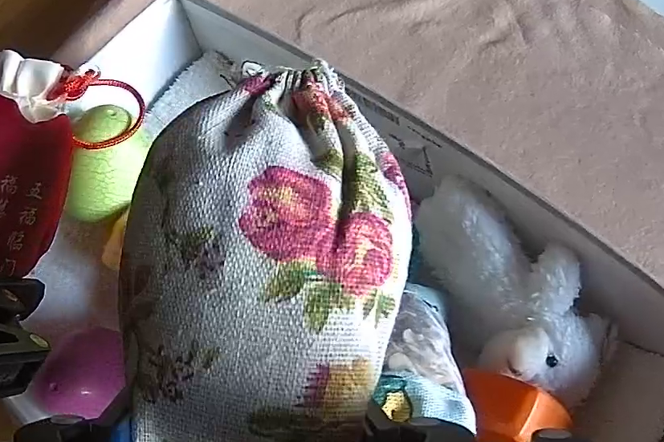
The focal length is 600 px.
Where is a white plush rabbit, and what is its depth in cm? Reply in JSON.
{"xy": [521, 285], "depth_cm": 22.6}
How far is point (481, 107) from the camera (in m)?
0.352
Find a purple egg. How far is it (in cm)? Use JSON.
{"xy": [79, 374], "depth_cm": 25.1}
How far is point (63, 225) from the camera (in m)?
0.315
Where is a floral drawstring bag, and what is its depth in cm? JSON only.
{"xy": [272, 293], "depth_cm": 10.6}
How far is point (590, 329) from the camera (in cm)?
22.2
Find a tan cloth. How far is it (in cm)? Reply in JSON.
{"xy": [521, 37], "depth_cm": 36.3}
